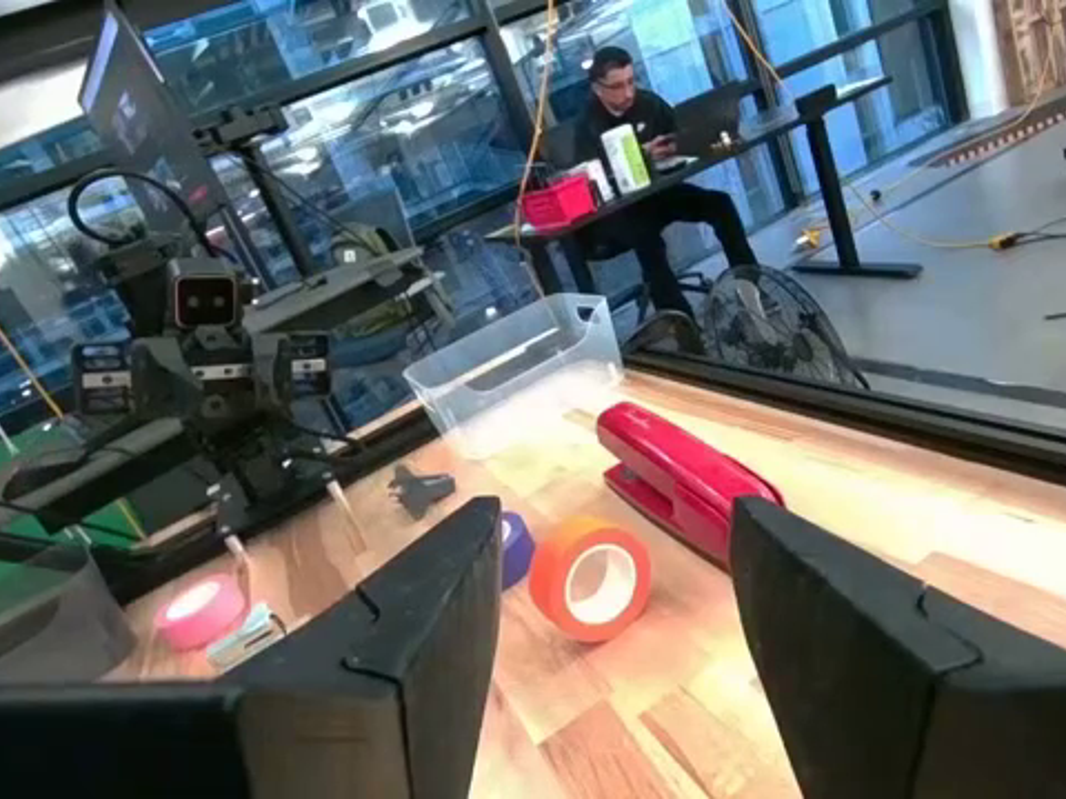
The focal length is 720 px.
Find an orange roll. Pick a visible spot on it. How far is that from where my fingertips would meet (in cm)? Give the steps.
Where the fingertips would meet: at (624, 525), depth ~ 10.9 cm
Orange roll: at (591, 569), depth ~ 36.9 cm
Forward = object depth - fingertip depth = 36.9 - 10.9 = 26.0 cm
Right of the fingertips ~ 0.8 cm
Down from the fingertips ~ 6.7 cm
Distance = sqrt(forward**2 + right**2 + down**2) = sqrt(26.0**2 + 0.8**2 + 6.7**2) = 26.9 cm
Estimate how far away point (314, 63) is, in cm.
377.4
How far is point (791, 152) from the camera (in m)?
4.705
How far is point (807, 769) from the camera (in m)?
0.081
